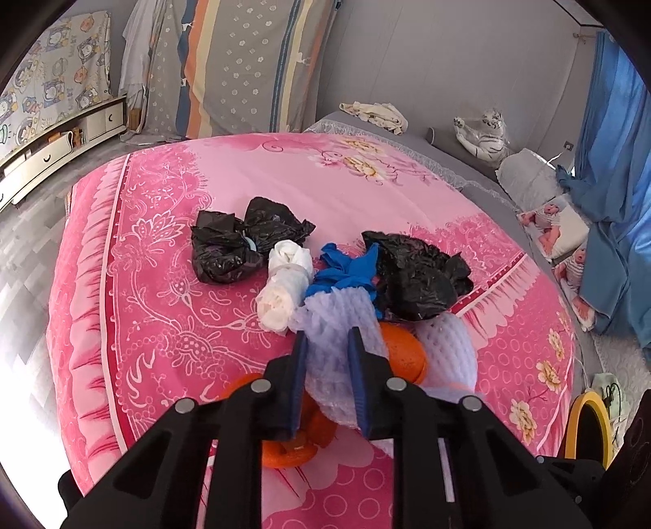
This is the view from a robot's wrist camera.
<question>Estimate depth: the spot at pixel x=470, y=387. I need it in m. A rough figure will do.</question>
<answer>0.14 meters</answer>
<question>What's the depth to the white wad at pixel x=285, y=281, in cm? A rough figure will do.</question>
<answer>16 centimeters</answer>
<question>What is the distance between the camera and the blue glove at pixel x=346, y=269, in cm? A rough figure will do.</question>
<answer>20 centimeters</answer>
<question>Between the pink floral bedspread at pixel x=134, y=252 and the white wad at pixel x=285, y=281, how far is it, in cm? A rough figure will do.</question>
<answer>15 centimeters</answer>
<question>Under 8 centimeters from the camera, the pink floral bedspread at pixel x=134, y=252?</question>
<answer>no</answer>
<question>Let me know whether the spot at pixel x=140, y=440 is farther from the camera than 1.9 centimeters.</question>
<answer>yes</answer>
